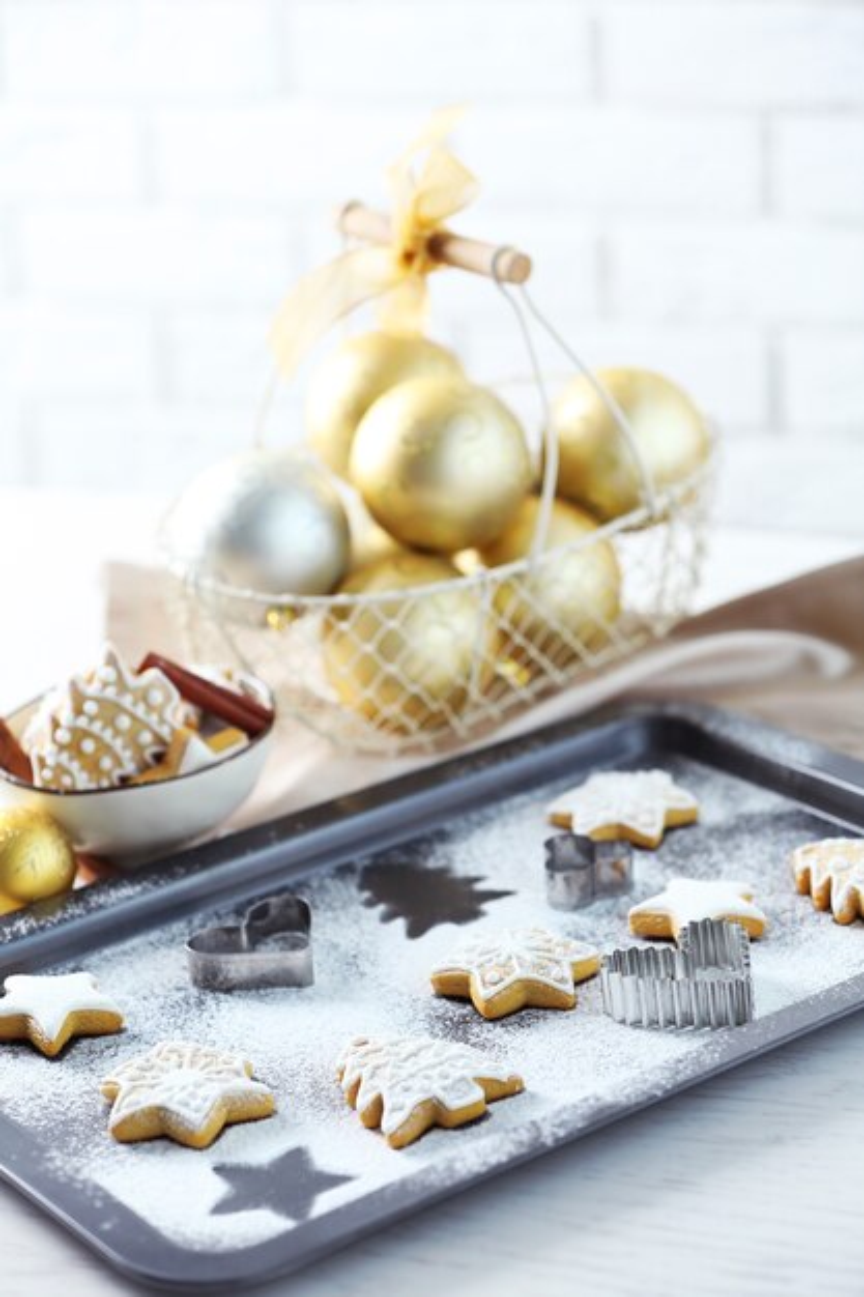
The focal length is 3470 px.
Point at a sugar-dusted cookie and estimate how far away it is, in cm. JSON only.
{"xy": [419, 1084], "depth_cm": 127.2}
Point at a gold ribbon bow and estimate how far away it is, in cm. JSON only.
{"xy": [388, 264], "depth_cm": 164.6}
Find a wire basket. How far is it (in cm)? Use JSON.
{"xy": [494, 614], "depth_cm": 160.6}
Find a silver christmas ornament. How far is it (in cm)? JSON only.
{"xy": [262, 525], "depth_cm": 157.3}
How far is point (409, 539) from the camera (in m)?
1.61
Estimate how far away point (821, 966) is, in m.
1.37
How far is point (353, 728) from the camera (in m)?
1.63
